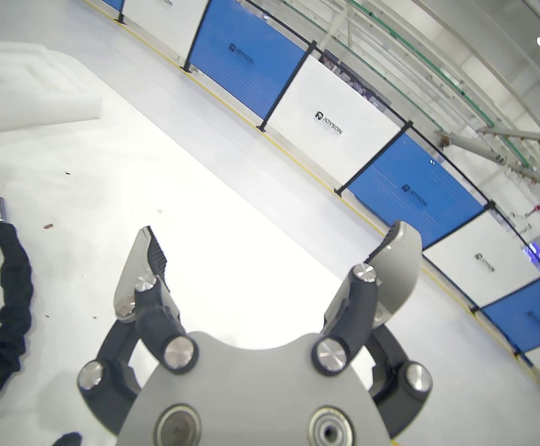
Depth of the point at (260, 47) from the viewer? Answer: Looks like 2.402 m.
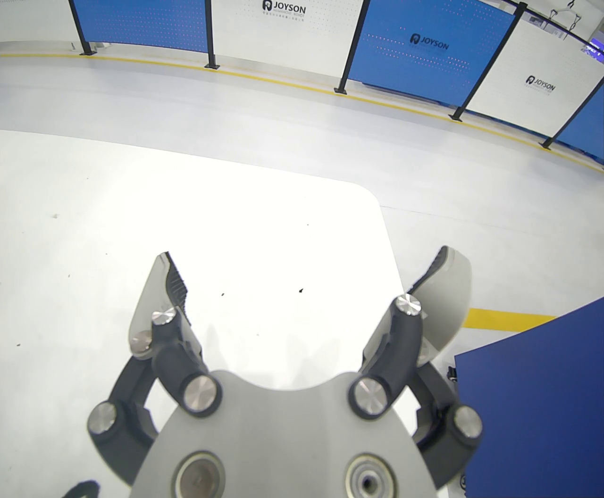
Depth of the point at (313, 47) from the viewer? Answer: Looks like 2.150 m.
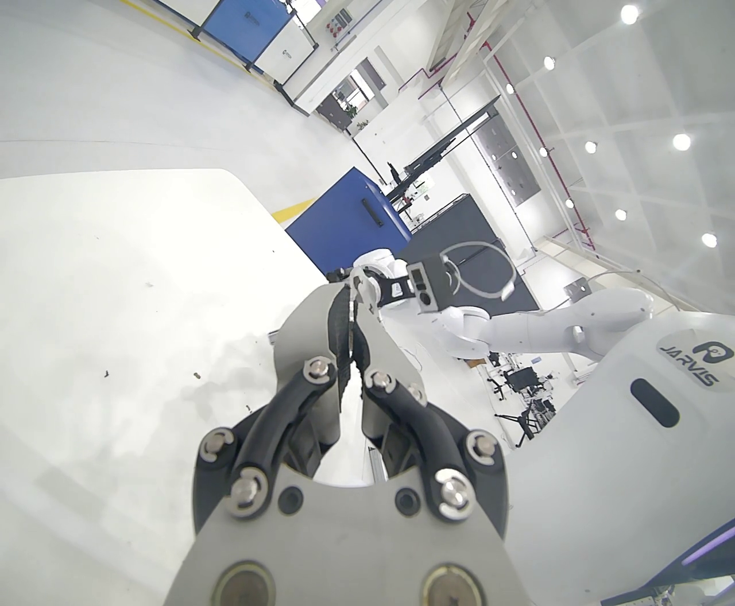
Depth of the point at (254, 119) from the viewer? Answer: Looks like 3.129 m.
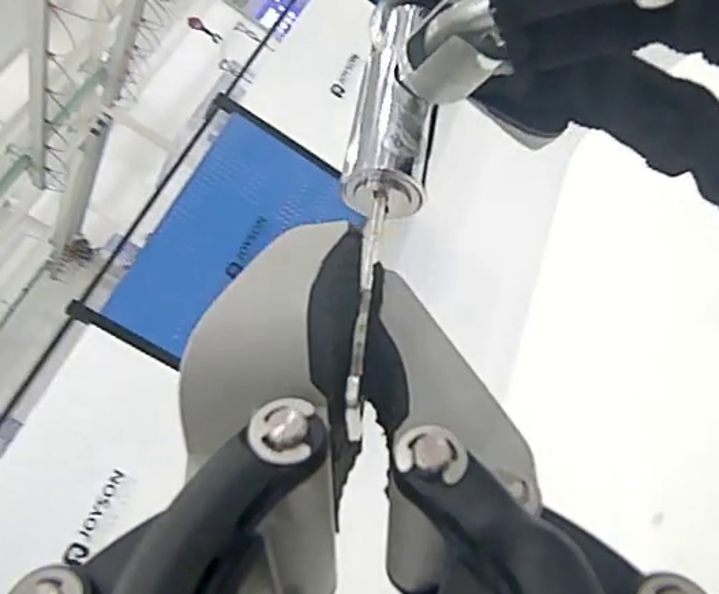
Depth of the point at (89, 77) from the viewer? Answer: Looks like 5.573 m.
